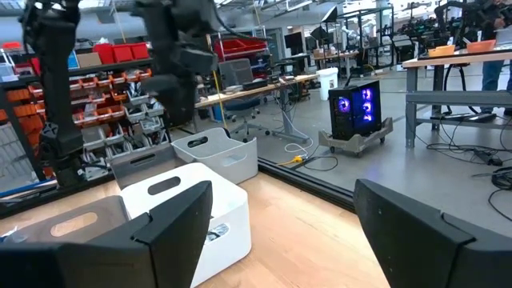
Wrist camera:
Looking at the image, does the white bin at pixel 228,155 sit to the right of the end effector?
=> no
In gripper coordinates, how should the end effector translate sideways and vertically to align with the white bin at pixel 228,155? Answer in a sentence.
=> It's 7.0 centimetres to the left and 14.6 centimetres down in the gripper's frame.
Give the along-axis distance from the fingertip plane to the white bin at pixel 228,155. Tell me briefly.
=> 38.1 centimetres.
